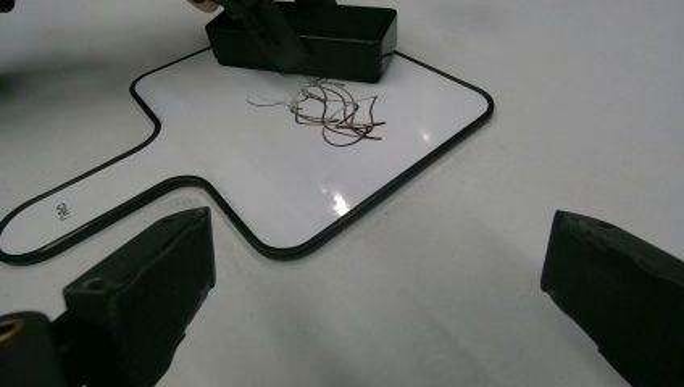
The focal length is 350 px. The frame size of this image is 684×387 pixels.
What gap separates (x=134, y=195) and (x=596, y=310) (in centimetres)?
19.3

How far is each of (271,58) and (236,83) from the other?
0.032 metres

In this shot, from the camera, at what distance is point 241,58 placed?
24.8 cm

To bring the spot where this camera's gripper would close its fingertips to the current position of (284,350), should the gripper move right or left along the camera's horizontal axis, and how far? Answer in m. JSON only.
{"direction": "left", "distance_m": 0.030}

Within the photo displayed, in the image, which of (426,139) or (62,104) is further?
(62,104)

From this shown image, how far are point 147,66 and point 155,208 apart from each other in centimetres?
15.8

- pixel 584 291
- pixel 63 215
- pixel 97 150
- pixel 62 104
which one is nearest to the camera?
pixel 584 291

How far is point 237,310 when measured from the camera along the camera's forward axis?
141 millimetres

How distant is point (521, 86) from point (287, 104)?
0.148m

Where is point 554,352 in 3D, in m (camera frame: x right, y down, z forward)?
(0.075, 0.056, 0.122)

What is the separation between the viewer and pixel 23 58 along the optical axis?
30.7 centimetres

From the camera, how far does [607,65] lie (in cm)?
22.8

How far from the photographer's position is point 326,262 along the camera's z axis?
0.152 meters

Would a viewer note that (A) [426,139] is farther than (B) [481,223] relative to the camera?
Yes

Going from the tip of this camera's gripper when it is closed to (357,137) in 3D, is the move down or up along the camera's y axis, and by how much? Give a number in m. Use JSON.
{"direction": "up", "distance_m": 0.037}

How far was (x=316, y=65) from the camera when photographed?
9.07 inches

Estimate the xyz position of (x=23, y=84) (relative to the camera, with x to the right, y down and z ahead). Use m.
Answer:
(-0.252, -0.086, 0.276)

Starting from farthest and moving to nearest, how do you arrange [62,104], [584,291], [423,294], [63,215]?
[62,104]
[63,215]
[423,294]
[584,291]

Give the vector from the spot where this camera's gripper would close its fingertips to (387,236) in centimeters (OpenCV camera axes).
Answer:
(1.2, 1.3, 4.5)

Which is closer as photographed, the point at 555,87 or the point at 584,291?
the point at 584,291

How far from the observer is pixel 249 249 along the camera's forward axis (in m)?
0.159

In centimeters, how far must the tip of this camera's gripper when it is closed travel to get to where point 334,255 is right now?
4.8

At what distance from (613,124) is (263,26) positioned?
0.207 meters

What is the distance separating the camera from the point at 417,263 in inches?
5.83

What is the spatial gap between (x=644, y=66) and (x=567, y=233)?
0.734 ft

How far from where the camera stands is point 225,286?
14.8cm

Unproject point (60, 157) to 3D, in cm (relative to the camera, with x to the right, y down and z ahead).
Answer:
(-17.1, -2.2, 21.1)
